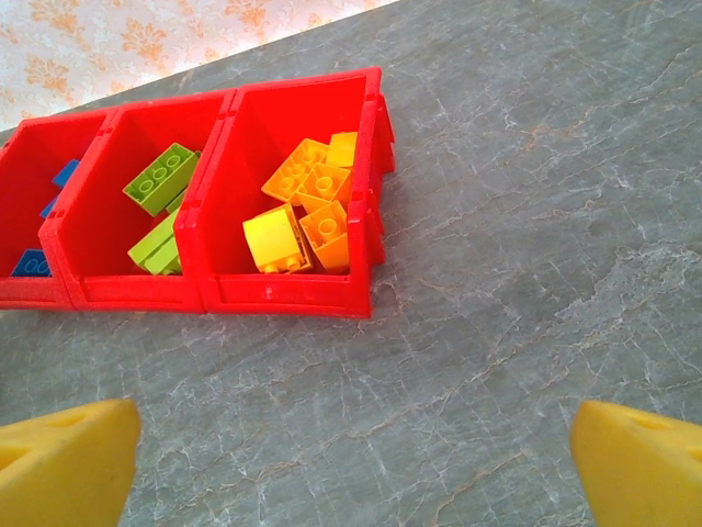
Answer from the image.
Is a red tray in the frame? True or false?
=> True.
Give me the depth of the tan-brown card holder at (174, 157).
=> I don't see the tan-brown card holder anywhere in the frame.
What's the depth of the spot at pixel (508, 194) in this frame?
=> 33 centimeters.
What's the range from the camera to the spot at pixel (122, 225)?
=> 38 centimeters.
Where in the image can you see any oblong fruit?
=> I can't see the oblong fruit here.
